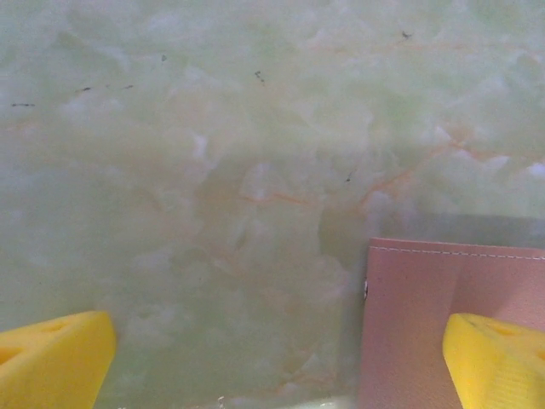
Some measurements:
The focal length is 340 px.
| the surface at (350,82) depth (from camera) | 11 centimetres |
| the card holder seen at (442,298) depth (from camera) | 10 centimetres |
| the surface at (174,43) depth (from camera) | 10 centimetres |
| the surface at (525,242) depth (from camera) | 12 centimetres |
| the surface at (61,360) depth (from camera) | 7 centimetres |
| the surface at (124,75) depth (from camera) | 10 centimetres |
